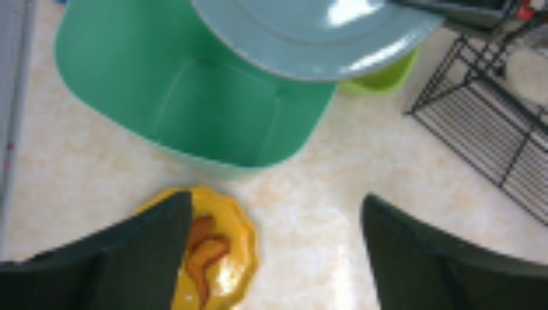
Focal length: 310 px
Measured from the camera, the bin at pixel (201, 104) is 19.6 inches away.
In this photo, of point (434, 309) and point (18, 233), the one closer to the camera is point (434, 309).
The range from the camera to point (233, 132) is 19.6 inches.
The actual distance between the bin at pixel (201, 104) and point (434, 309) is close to 18.3 inches.
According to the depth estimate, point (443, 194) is 21.3 inches from the camera.
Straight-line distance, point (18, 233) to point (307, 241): 16.3 inches.
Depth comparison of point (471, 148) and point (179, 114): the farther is point (471, 148).
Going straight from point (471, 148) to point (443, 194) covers 4.1 inches.
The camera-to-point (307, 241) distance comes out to 19.3 inches.
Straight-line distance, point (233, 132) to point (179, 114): 3.5 inches.
